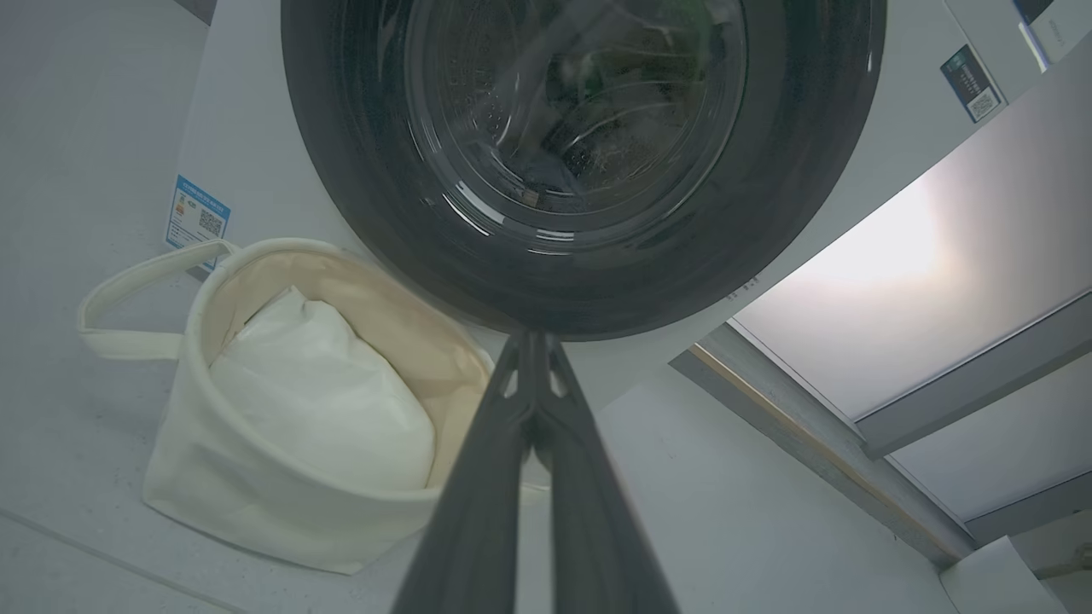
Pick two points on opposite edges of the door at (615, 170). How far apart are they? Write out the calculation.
Real size ≈ 47.8 cm
Edge pixels: (316, 170), (842, 170)
Size in pixels = 842 - 316 = 526 px
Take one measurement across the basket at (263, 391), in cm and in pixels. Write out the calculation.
Real size ≈ 30.4 cm
Edge pixels: (203, 532), (328, 244)
Size in pixels = √((328 - 203)² + (532 - 244)²) = 314 px
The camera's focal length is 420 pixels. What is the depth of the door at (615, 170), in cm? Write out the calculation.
Depth = focal length · real size / size in pixels = 420 · 47.8 / 526 = 38.2 cm
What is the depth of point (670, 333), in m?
0.51
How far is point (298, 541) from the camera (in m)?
0.39
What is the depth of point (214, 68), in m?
0.40
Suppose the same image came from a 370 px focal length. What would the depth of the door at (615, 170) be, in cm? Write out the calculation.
Depth = focal length · real size / size in pixels = 370 · 47.8 / 526 = 33.6 cm
